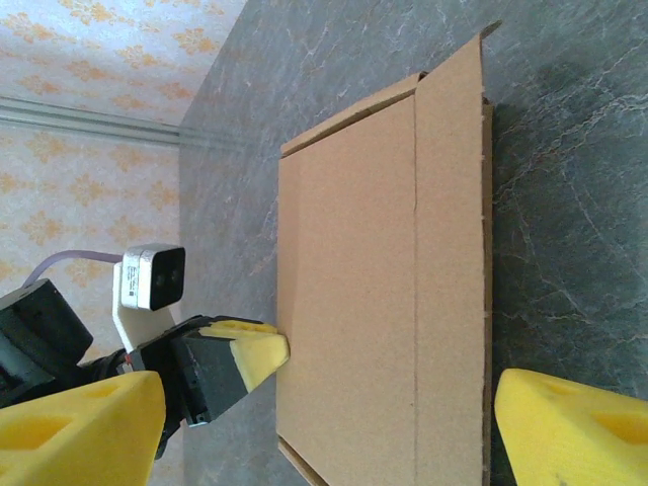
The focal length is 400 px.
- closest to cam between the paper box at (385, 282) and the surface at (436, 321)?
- the surface at (436, 321)
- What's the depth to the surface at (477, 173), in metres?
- around 0.13 m
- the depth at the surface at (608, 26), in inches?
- around 5 in
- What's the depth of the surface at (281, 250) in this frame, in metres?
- around 0.27 m
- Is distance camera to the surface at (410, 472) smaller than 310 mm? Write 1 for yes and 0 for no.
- 1
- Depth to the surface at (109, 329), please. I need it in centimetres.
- around 68 cm
